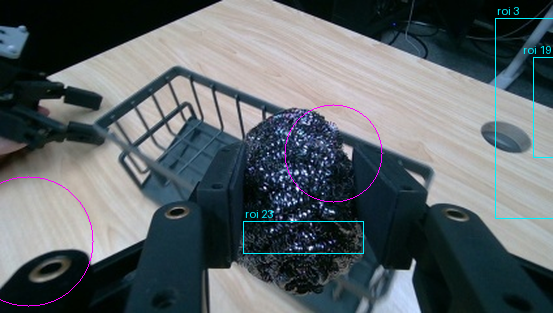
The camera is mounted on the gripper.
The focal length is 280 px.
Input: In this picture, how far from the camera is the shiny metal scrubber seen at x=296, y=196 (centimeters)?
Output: Looks like 9.0 cm.
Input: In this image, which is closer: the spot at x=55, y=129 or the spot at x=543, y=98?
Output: The closer one is the spot at x=55, y=129.
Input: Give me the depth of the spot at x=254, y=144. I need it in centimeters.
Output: Its depth is about 11.0 cm.
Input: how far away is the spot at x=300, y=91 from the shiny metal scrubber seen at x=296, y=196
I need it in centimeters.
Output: They're about 31.5 cm apart.
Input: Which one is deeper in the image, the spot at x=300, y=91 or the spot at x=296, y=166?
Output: I think the spot at x=300, y=91.
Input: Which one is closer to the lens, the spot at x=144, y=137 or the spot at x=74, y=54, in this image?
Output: The spot at x=144, y=137, by the look of it.
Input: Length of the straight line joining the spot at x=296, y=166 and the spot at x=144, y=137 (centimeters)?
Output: Roughly 21.9 cm in a straight line.
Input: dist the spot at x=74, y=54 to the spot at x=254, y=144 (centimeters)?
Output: That's roughly 76.9 cm.
